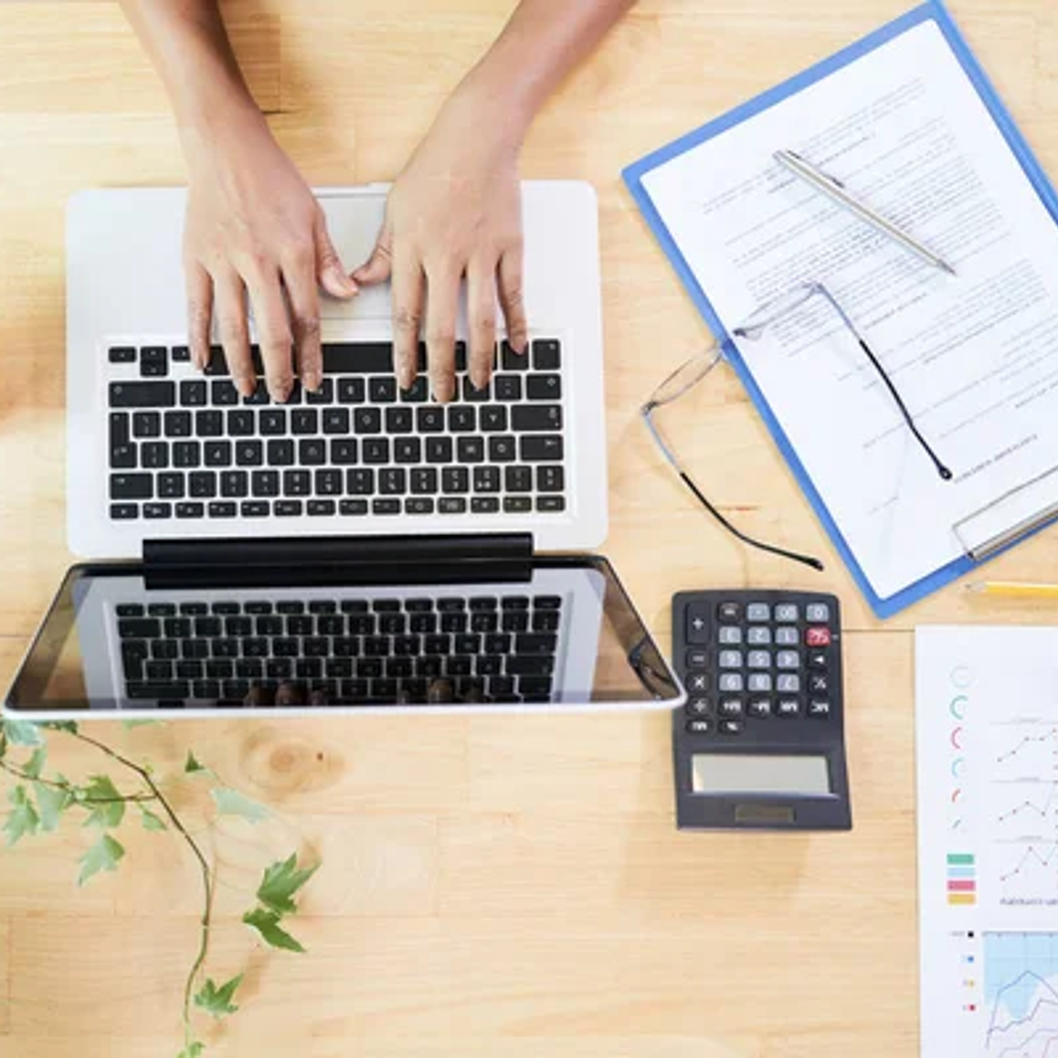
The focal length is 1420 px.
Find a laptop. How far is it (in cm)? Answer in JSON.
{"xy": [342, 630], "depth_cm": 77.3}
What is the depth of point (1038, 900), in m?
0.858
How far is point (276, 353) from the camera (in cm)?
84.4
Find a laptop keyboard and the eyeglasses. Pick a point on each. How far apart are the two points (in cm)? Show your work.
Laptop keyboard: pixel (334, 440), depth ≈ 85.5 cm
Eyeglasses: pixel (718, 355), depth ≈ 88.9 cm
Difference across the image ≈ 24.6 cm
Depth difference = 88.9 - 85.5 = 3.4 cm
Total distance = √(difference across the image² + depth difference²) = √(24.6² + 3.4²) = 24.8 cm
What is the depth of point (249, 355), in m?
0.852
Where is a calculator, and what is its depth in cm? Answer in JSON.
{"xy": [760, 712], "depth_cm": 85.6}
